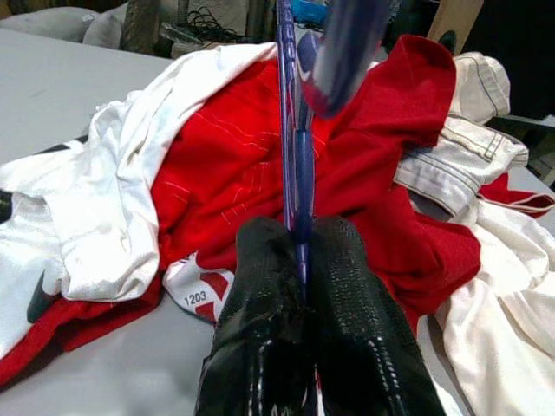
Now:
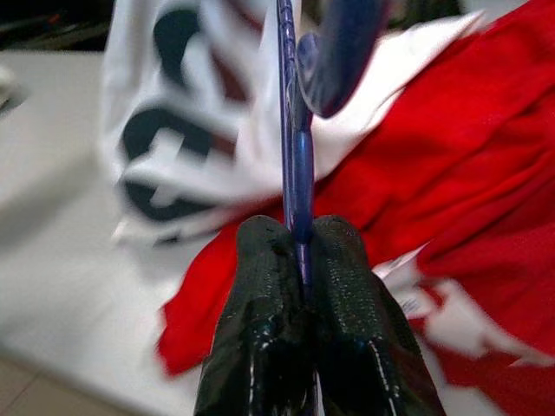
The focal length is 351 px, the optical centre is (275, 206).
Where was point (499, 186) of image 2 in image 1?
[272, 190]
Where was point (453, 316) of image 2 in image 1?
hidden
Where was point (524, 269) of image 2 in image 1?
hidden
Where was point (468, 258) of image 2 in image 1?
hidden
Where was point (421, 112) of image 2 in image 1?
[220, 123]
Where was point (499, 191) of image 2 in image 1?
[272, 195]
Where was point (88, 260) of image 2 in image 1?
out of view
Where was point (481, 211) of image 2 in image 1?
[257, 211]
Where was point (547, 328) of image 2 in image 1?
hidden
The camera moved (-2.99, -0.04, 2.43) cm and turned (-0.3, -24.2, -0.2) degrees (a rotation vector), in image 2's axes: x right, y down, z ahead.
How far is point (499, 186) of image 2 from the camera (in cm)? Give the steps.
In image 1: (272, 190)
Lens distortion: small
Without the rotation = (272, 190) rotated by (0.3, 24.2, 0.2) degrees = (429, 187)
Shift in x = 429 - 499 = -70 px
Pixels from centre = 429 - 275 = 154 px
Depth = (focal length * move right - pixels from centre * move ahead) / shift = (351 * (-2.99) - 154 * 2.43) / (-70) = (-1049.49 - 374.22) / (-70) = -1423.71 / (-70) = 20.3 cm
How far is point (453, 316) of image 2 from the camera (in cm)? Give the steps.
In image 1: hidden, so can't triangulate
Depth by eye ~ 17.0 cm
